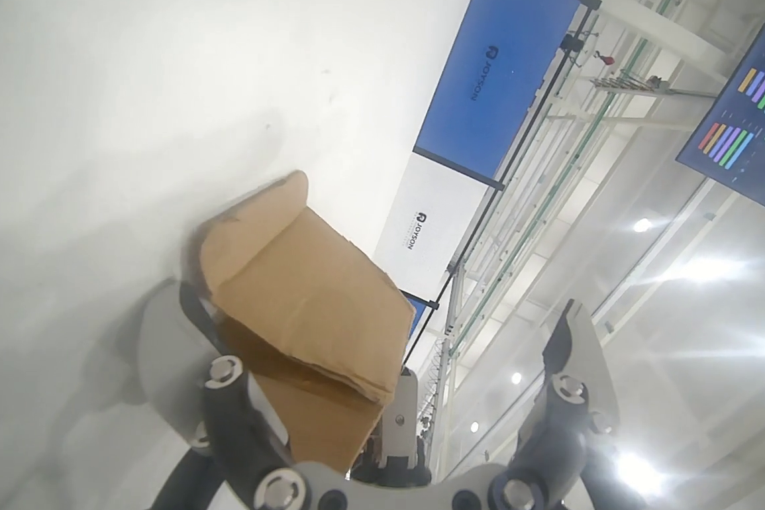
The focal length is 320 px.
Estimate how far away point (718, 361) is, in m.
3.42
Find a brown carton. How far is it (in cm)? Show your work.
Pixel: (318, 322)
Endpoints: (247, 200), (376, 423)
Size in pixels = √((376 − 247)² + (423 − 200)²) = 258 px
Physical size ≈ 10.1 cm
Distance from the camera = focal length × physical size / size in pixels = 320 × 10.1 / 258 = 12.5 cm
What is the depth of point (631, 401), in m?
4.18
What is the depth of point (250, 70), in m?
0.09
